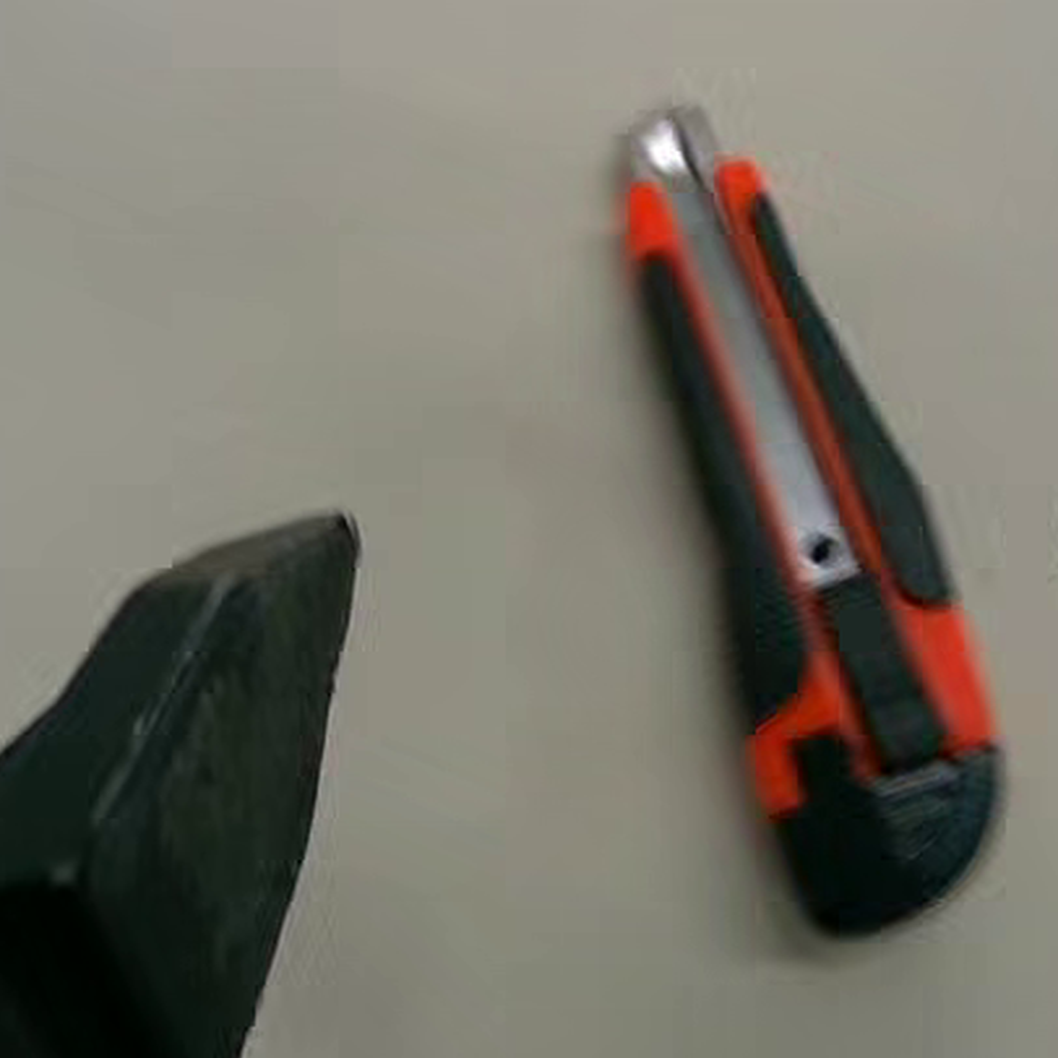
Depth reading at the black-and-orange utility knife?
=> 15 cm
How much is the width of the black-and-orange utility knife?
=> 3 cm
